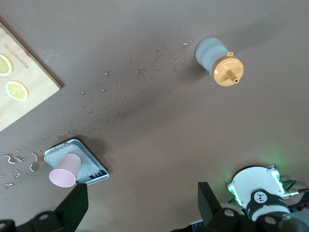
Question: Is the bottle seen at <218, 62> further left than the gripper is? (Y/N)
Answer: N

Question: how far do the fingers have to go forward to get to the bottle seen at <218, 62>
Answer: 188 millimetres

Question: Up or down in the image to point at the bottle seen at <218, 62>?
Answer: up

